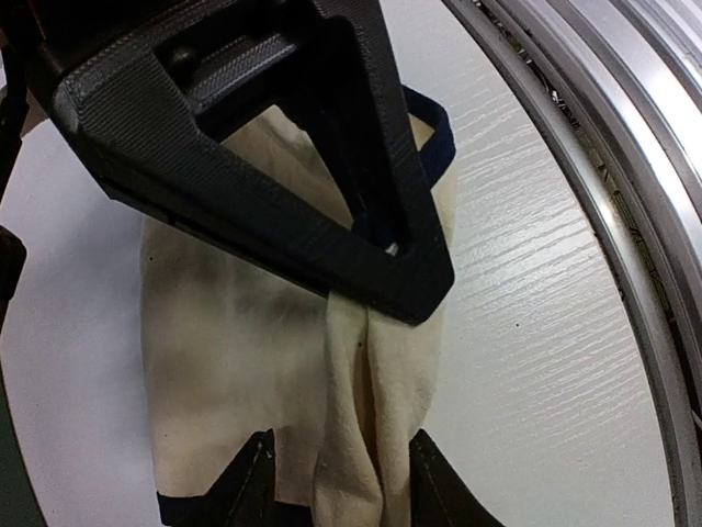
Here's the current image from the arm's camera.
How far is the surface at 614,413 from me, looking through this camera? (in mm) Format: JSON
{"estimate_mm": 96}
How far is the surface at 619,163 from me, looking through this camera? (in mm) Format: JSON
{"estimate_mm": 107}
How far is the surface at 587,381 from me, looking through this camera? (in mm) Format: JSON
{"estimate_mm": 101}
How far is the surface at 624,479 from me, looking through this camera? (in mm) Format: JSON
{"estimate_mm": 88}
How far is the surface at 155,451 from me, looking through this camera? (in mm) Format: JSON
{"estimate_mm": 130}
How far is the surface at 77,176 from me, looking through this camera? (in mm) Format: JSON
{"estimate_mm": 205}
Camera distance of the surface at 499,183? (in mm) Format: JSON
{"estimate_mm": 123}
